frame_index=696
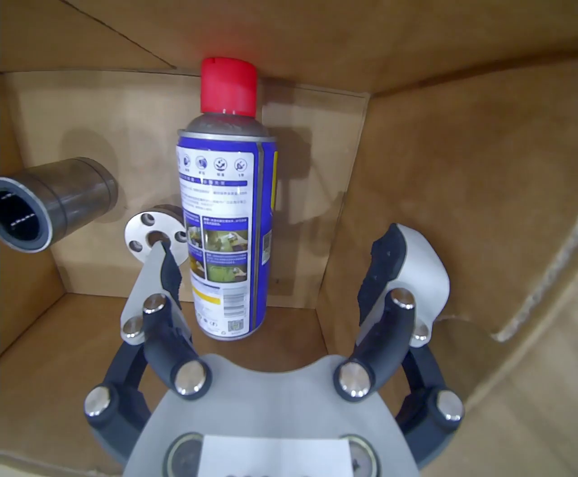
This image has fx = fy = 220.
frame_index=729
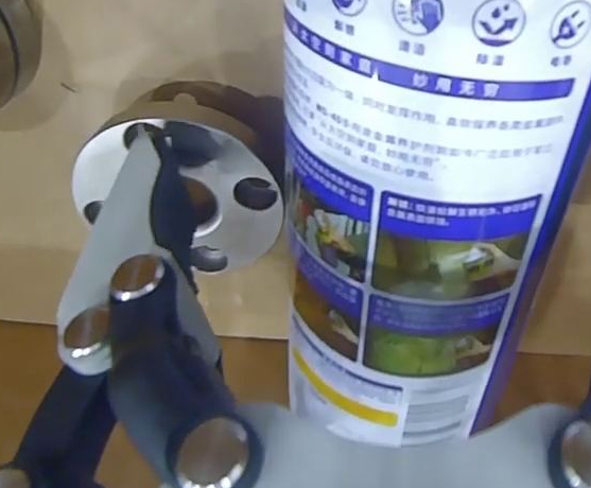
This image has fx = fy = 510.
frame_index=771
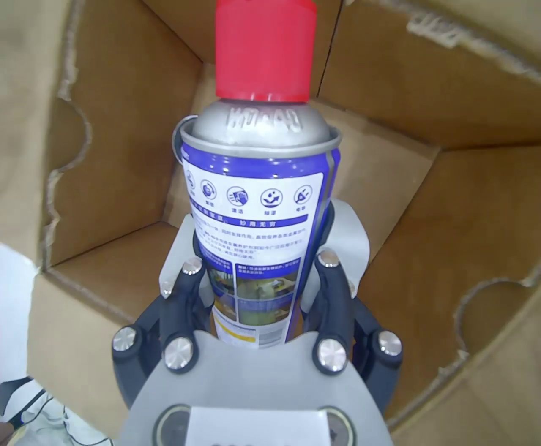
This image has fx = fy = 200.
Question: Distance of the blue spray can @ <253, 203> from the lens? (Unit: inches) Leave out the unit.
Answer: 2.5

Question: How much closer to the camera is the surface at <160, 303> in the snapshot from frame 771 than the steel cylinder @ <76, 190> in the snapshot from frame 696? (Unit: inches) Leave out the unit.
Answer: 2.5

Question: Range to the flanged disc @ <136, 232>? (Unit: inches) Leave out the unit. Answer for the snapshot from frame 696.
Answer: 6.8

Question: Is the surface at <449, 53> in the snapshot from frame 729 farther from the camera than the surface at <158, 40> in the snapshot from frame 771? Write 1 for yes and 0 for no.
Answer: 0

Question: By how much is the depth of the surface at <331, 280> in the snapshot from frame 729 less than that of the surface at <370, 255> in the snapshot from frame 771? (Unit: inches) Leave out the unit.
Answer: 5.7

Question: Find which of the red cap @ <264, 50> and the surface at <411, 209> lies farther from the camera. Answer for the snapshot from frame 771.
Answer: surface at <411, 209>

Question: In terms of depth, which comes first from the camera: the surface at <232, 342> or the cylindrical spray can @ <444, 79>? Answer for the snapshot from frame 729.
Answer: cylindrical spray can @ <444, 79>

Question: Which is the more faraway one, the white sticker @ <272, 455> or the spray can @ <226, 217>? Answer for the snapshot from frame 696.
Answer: spray can

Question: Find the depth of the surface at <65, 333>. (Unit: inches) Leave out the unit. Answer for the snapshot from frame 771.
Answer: 5.9

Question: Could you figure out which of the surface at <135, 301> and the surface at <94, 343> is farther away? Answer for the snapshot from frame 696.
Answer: surface at <94, 343>

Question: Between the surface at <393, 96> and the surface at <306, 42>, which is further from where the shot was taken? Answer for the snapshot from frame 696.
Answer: surface at <393, 96>

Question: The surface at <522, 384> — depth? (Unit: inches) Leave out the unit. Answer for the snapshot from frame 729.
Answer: 8.2

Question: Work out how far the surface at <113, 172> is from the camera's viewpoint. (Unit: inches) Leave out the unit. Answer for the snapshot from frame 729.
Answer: 5.6

